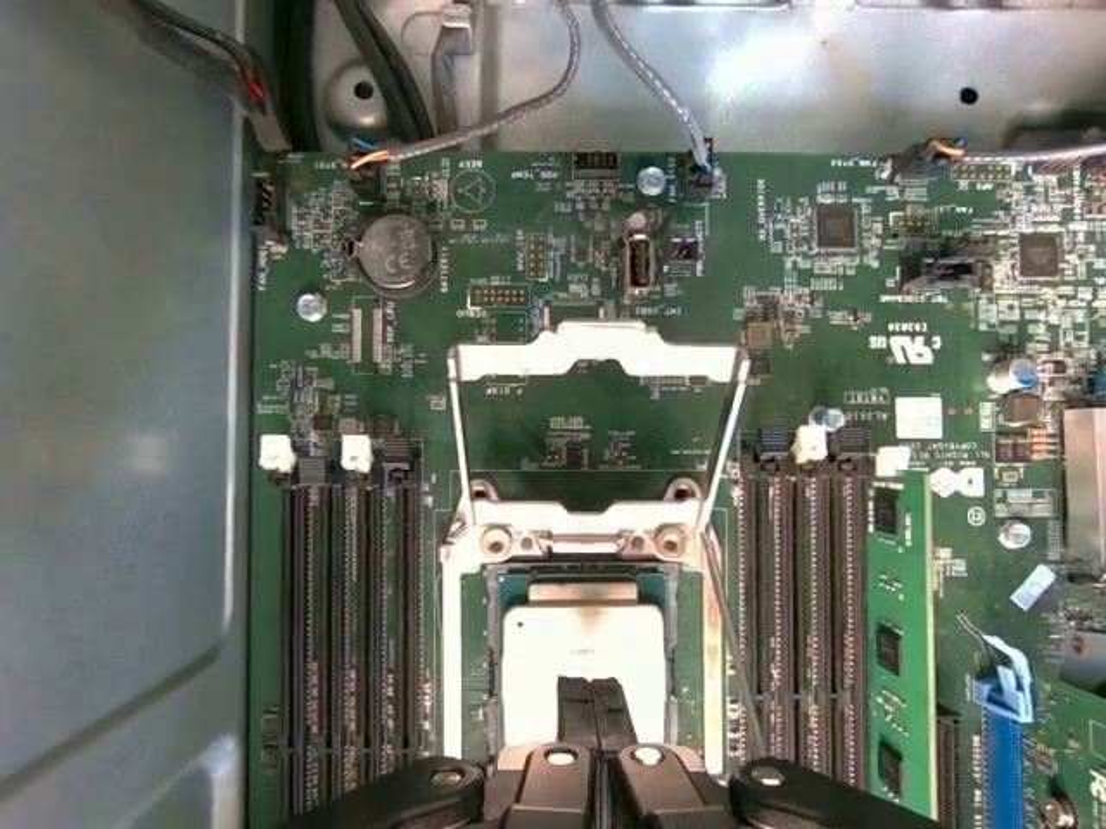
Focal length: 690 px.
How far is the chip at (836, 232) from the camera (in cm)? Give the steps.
Physical span ≈ 1.2 cm
Opposite edges: (836, 206), (836, 249)
Span in pixels = 249 − 206 = 43 px
Depth = focal length × physical span ÷ span in pixels = 690 × 1.2 ÷ 43 = 19.3 cm
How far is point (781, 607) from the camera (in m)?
0.18
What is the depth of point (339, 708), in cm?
18.3
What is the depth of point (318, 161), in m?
0.19
